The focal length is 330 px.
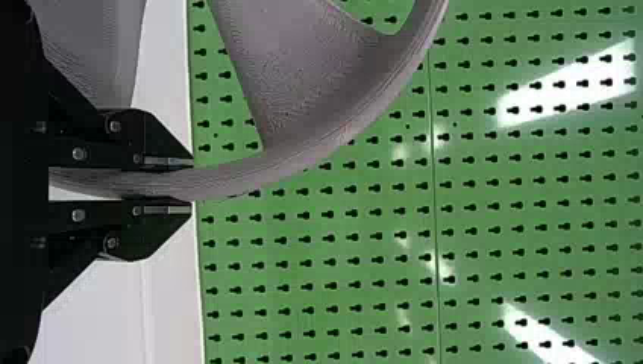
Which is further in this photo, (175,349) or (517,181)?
(517,181)

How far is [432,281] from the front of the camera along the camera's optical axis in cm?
68.0

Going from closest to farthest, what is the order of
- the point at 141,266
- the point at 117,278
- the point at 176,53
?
the point at 117,278 < the point at 141,266 < the point at 176,53

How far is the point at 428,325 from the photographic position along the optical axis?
67.8cm

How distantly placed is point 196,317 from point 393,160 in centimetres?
51.3

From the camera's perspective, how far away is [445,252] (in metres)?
0.681

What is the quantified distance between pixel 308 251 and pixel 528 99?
1.834 ft

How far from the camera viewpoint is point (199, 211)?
0.680m

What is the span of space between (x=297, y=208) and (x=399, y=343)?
13.84 inches

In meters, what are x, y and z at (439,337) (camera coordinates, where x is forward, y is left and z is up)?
(0.677, -0.241, -0.317)

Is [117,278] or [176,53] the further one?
[176,53]

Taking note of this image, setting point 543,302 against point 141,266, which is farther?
point 543,302

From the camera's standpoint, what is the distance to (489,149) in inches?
26.82

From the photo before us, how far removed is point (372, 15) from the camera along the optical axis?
2.254 feet

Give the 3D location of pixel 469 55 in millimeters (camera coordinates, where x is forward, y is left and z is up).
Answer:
(681, -306, 272)

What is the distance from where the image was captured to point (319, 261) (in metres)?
0.679

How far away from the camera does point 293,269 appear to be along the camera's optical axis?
0.678 metres

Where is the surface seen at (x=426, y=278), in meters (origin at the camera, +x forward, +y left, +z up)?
(0.680, -0.216, -0.194)

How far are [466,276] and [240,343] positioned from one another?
0.490m

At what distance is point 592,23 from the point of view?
682 millimetres

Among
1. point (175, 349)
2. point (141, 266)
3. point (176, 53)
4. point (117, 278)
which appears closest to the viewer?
point (117, 278)

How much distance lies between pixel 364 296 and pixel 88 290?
48.1 cm

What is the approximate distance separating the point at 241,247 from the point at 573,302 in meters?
0.704
